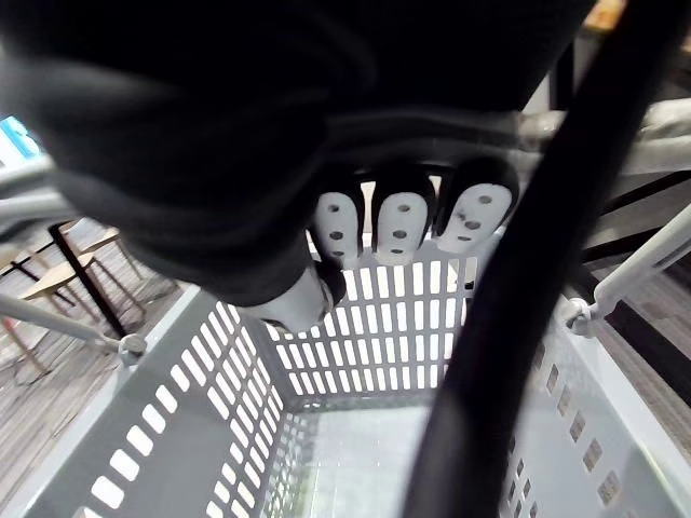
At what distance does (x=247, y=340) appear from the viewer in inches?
11.82

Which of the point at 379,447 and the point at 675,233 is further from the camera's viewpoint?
the point at 379,447

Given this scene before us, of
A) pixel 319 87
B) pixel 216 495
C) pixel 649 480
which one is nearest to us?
pixel 319 87

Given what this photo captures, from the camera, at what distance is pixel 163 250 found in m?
0.062

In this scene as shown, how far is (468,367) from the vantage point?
6.3 centimetres

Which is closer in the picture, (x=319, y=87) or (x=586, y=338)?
(x=319, y=87)

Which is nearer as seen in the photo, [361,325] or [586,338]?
[586,338]

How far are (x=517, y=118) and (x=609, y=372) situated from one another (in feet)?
0.399

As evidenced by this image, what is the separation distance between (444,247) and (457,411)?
0.047 metres

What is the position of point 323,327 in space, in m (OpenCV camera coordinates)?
(-0.014, 0.058, 0.338)

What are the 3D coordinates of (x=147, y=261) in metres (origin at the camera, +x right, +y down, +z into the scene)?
(-0.039, -0.002, 0.066)

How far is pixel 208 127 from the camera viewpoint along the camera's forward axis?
50 millimetres

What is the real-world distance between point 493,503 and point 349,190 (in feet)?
0.234

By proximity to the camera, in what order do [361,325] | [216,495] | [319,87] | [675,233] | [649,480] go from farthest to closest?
[361,325] > [216,495] > [675,233] > [649,480] > [319,87]

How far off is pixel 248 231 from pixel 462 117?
0.164 feet

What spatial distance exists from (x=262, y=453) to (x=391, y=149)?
0.980 ft

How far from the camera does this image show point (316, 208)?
78 millimetres

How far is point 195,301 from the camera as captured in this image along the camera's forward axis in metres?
0.241

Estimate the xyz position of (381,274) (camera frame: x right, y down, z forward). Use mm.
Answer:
(41, 3, 301)

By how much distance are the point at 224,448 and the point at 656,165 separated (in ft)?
0.959

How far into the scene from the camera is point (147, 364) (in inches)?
7.67

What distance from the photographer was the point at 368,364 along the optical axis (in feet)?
1.101

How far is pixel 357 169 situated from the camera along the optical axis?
7.8 cm
